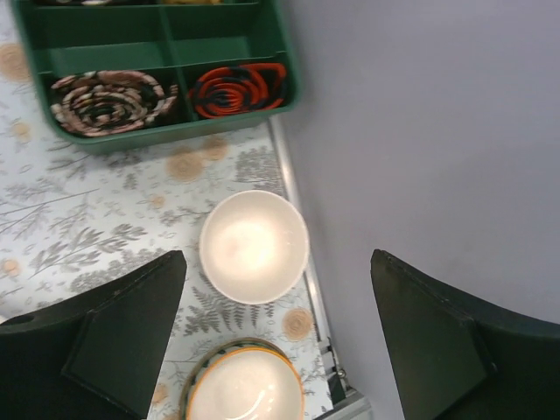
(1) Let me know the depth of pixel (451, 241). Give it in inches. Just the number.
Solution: 10.8
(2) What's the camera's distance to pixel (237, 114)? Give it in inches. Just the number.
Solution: 14.2
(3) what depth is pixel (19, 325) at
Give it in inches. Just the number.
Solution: 2.7
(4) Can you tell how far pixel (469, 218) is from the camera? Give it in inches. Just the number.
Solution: 10.1
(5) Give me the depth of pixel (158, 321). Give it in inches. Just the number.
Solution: 4.6
